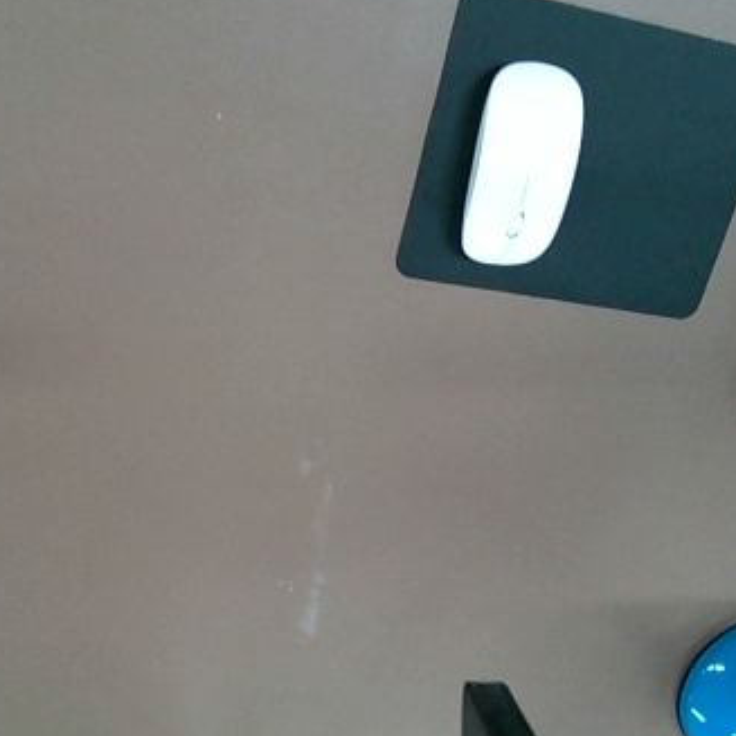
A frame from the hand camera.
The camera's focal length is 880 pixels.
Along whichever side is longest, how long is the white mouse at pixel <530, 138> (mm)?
111 mm
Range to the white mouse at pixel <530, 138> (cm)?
47 cm
